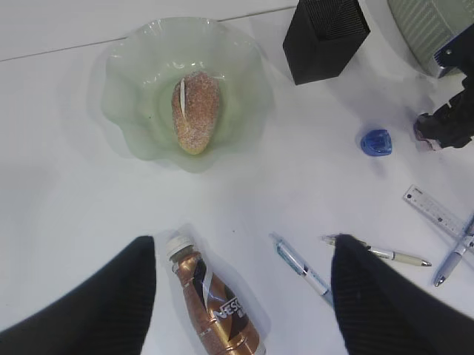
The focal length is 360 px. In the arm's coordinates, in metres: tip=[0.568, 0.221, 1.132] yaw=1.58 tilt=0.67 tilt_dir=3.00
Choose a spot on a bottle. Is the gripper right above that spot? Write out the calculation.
Bottle: at (226, 330)
Spot straight below the gripper: (209, 271)
Offset right in the image ≈ 0.018 m
Offset up in the image ≈ -0.060 m
Image right, in the arm's axes = (cos(yaw), sin(yaw)) = (cos(1.58), sin(1.58)) = (-0.009, 1.000)
Image up, in the arm's axes = (-sin(yaw), cos(yaw)) = (-1.000, -0.009)
Move = offset right × image right + offset up × image up = 0.018 × (-0.009, 1.000) + (-0.060) × (-1.000, -0.009) = (0.060, 0.019) m
Goal = tip + move = (0.568, 0.221) + (0.060, 0.019) = (0.628, 0.240) m
Length of the move = √(0.060² + 0.019²) = 0.063 m
Lined up (within 0.02 m)? 0.063 ≥ 0.02, so no
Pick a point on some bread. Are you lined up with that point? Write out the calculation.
Bread: at (195, 118)
Spot straight below the gripper: (209, 271)
Offset right in the image ≈ -0.023 m
Offset up in the image ≈ 0.182 m
Image right, in the arm's axes = (cos(yaw), sin(yaw)) = (cos(1.58), sin(1.58)) = (-0.009, 1.000)
Image up, in the arm's axes = (-sin(yaw), cos(yaw)) = (-1.000, -0.009)
Move = offset right × image right + offset up × image up = -0.023 × (-0.009, 1.000) + 0.182 × (-1.000, -0.009) = (-0.182, -0.025) m
Goal = tip + move = (0.568, 0.221) + (-0.182, -0.025) = (0.386, 0.196) m
Length of the move = √((-0.182)² + (-0.025)²) = 0.184 m
Lined up (within 0.02 m)? 0.184 ≥ 0.02, so no
